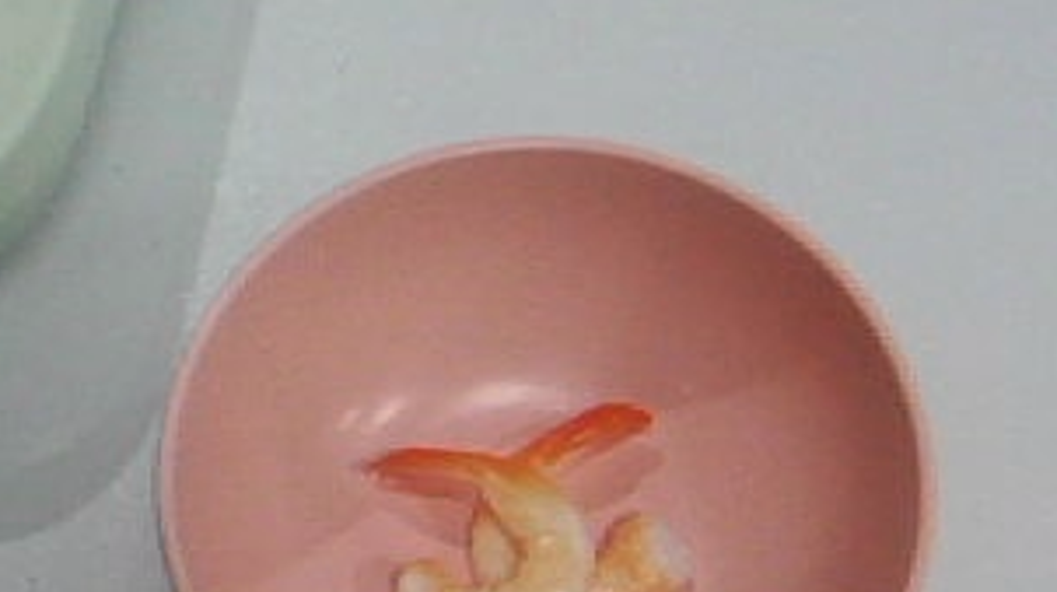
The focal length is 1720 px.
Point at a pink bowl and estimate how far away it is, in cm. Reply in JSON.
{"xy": [484, 292], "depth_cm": 34.9}
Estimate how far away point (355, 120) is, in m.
0.41
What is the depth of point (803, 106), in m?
0.40
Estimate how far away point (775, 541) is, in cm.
33.0
